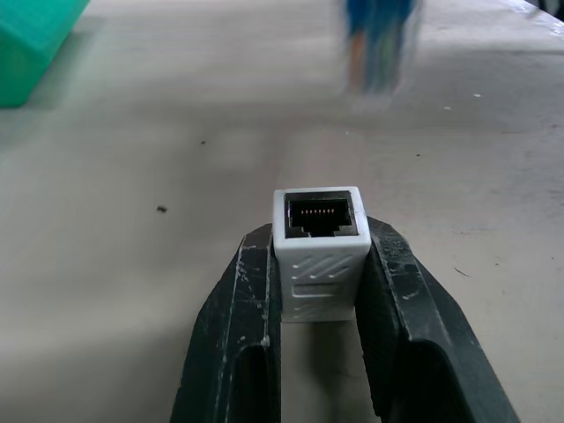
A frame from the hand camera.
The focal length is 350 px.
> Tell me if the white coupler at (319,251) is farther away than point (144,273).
No
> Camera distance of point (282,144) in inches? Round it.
It's 6 inches away.
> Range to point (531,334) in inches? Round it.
That's 3 inches.
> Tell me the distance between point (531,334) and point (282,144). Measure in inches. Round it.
The distance is about 4 inches.
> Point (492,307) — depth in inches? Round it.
About 4 inches from the camera.
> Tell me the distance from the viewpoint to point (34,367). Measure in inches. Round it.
Around 3 inches.
